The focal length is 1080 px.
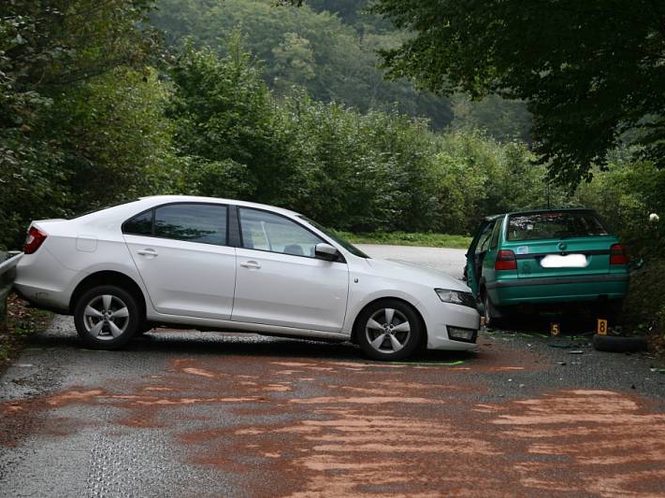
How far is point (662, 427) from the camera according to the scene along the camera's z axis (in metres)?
7.63

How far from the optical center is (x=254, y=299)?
426 inches

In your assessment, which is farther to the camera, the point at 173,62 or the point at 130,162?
the point at 130,162

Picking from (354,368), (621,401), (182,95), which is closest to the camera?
(621,401)

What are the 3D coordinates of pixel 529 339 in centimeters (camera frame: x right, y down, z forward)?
(246, 113, 1342)

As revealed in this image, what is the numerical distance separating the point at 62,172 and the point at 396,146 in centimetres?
3397

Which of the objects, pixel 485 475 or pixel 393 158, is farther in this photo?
pixel 393 158

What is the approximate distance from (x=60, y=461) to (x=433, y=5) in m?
12.9

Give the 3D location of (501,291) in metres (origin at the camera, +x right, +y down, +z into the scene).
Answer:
(2.13, 0.54, 13.58)

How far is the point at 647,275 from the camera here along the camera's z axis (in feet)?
54.4

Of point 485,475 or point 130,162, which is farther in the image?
point 130,162

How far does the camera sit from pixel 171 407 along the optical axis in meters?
8.03

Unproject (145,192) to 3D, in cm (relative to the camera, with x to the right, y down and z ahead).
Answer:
(-382, -117, 2214)

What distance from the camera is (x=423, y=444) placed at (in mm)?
6935

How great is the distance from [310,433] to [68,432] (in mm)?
1583

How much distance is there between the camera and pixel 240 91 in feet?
131

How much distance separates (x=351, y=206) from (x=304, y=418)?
39.1 m

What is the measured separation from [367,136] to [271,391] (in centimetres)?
4097

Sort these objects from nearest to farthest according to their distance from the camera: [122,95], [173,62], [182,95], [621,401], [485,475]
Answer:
[485,475] < [621,401] < [173,62] < [122,95] < [182,95]

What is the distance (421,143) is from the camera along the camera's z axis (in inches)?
2065

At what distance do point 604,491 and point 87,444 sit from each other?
10.3ft

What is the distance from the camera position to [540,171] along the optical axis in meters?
58.7

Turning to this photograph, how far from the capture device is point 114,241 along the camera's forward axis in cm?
1083
